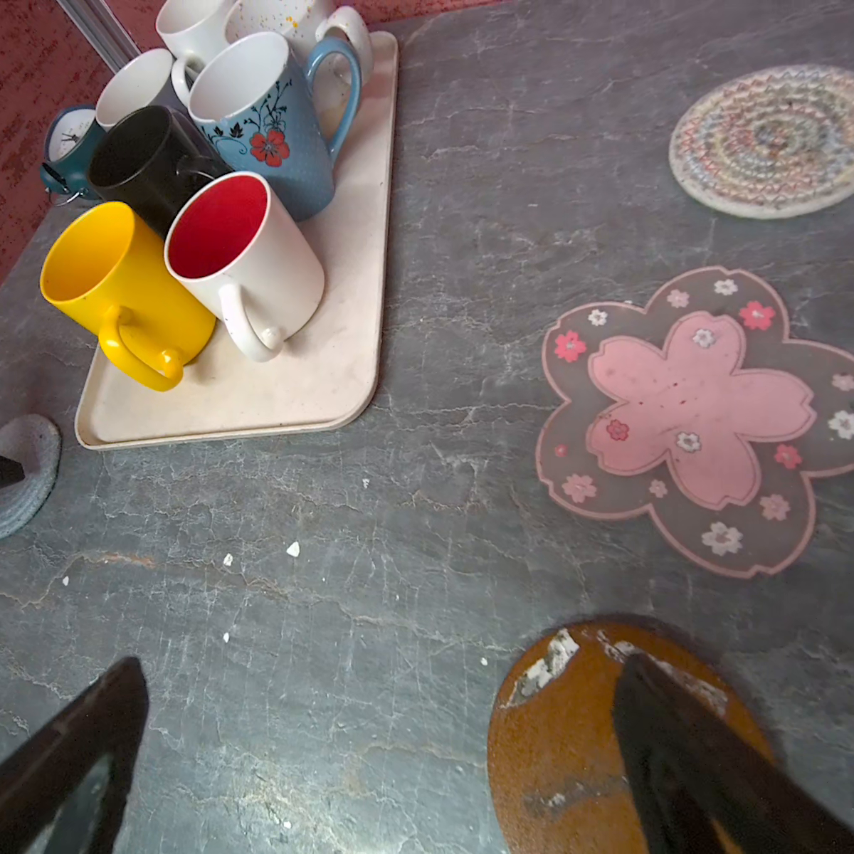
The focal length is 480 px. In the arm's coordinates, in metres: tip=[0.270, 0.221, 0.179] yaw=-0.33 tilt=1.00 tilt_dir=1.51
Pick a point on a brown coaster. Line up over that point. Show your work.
Brown coaster: pixel (555, 739)
Going straight down, the gripper lands at: (496, 683)
Error right in the picture ≈ 0.023 m
Error up in the picture ≈ -0.021 m
Picture right, in the arm's axes = (cos(yaw), sin(yaw)) = (cos(-0.33), sin(-0.33)) = (0.946, -0.324)
Picture up, in the arm's axes = (-sin(yaw), cos(yaw)) = (0.324, 0.946)
Move = error right × picture right + error up × picture up = 0.023 × (0.946, -0.324) + (-0.021) × (0.324, 0.946) = (0.015, -0.027) m
New position = tip + move = (0.270, 0.221) + (0.015, -0.027) = (0.285, 0.194) m
Distance to move = √(0.015² + (-0.027)²) = 0.031 m
Lined up before the move (within 0.02 m)? 0.031 ≥ 0.02, so no
